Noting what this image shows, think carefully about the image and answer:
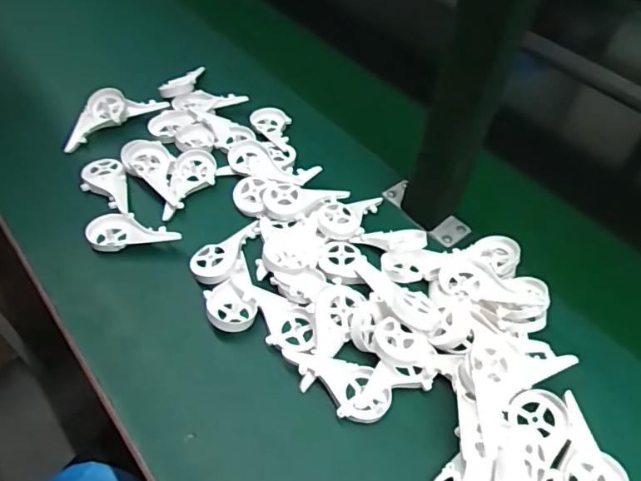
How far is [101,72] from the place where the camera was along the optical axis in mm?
809

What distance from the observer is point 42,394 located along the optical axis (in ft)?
3.567

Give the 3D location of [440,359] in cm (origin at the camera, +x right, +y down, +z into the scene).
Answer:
(10.3, 10.2, 43.1)

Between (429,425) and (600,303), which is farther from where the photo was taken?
(600,303)

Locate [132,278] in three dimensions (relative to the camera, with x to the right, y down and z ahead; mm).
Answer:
(-177, 36, 476)

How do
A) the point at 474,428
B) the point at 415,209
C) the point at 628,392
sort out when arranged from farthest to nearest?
the point at 415,209, the point at 628,392, the point at 474,428

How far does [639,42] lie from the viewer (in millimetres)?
1140

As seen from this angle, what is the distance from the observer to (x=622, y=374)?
43.7 cm

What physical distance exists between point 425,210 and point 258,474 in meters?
0.316

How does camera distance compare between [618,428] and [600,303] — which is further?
[600,303]

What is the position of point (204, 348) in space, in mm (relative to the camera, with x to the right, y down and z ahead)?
(-100, 93, 435)

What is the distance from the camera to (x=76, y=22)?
2.837 ft

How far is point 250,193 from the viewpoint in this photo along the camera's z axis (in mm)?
538

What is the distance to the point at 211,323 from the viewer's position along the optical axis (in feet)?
1.452

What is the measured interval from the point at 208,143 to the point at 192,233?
0.145 meters

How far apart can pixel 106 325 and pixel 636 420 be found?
0.455m

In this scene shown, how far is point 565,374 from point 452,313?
0.341 ft

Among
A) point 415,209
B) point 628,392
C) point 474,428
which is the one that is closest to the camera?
point 474,428

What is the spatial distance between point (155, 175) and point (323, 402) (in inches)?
12.24

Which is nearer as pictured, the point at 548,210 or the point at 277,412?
the point at 277,412

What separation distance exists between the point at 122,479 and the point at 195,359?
231 mm

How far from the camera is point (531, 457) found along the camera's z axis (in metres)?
0.369

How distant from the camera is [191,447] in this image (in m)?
0.383
